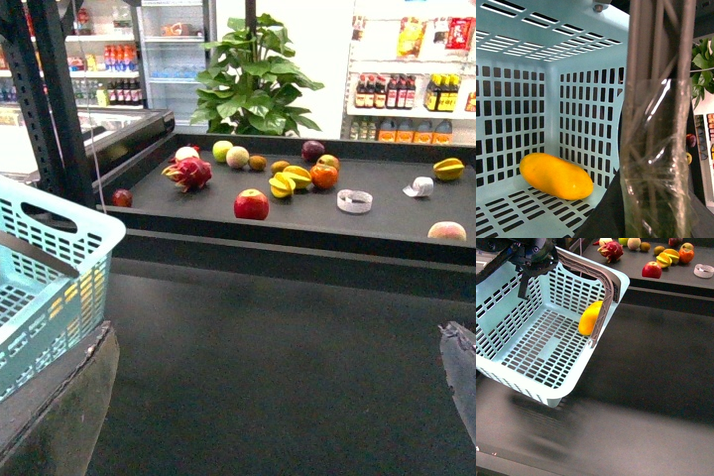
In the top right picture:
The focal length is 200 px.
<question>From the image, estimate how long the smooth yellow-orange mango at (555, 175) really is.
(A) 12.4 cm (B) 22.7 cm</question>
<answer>A</answer>
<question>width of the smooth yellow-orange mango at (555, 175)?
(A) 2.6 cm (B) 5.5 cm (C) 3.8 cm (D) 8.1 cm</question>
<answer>B</answer>
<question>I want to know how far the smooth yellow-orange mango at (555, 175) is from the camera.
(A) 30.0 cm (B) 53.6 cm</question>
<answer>A</answer>
